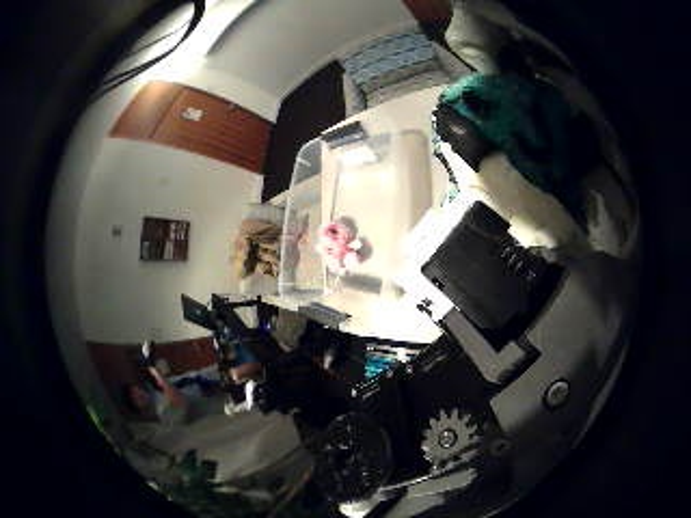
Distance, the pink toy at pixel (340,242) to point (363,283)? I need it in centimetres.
About 14 cm.

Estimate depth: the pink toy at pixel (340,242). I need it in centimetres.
About 45 cm.

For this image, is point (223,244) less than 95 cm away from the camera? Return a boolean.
False

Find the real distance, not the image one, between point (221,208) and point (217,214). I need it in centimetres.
About 12 cm.

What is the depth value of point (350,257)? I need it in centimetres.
About 41 cm.

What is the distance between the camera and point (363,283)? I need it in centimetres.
About 46 cm.

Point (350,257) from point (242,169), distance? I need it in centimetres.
About 295 cm.

